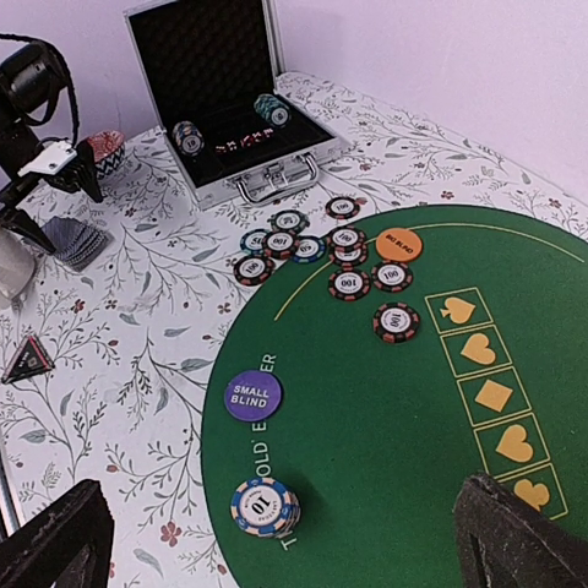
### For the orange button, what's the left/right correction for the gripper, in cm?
right: 12.7

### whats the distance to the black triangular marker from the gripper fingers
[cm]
39.9

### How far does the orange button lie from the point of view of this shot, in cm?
41.9

